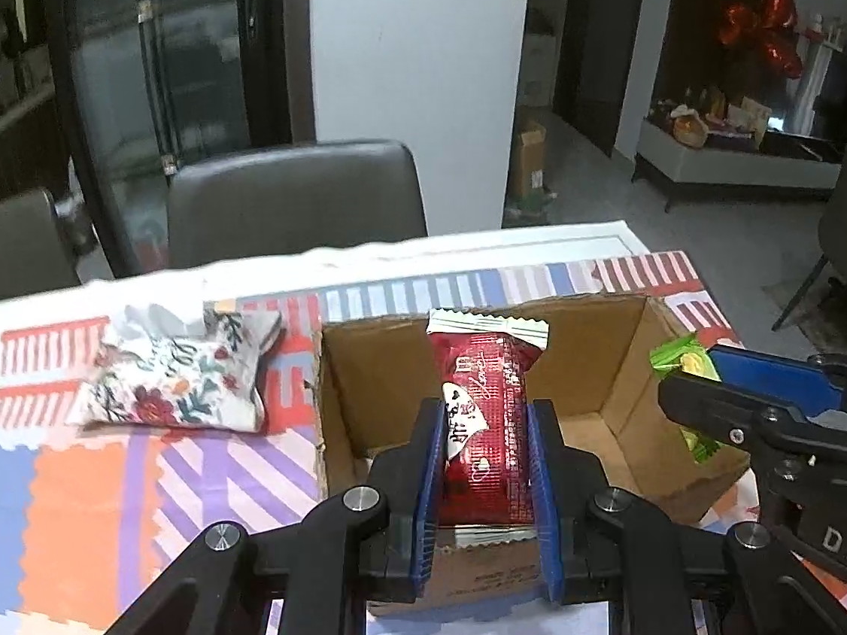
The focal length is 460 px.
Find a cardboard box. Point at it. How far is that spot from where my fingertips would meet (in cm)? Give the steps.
Where the fingertips would meet: at (485, 416), depth ≈ 13.1 cm
Cardboard box: at (526, 165), depth ≈ 150.7 cm
Forward = object depth − fingertip depth = 150.7 − 13.1 = 137.6 cm
Right of the fingertips ≈ 13.7 cm
Down from the fingertips ≈ -47.0 cm
Straight-line distance = √(forward² + right² + down²) = √(137.6² + 13.7² + (-47.0)²) = 146.0 cm
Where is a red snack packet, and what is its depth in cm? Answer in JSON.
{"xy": [484, 356], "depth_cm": 12.7}
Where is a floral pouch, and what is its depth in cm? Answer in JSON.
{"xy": [171, 373], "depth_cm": 33.6}
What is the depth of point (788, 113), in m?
2.489
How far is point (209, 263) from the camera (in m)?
0.571
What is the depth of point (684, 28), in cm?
200.4
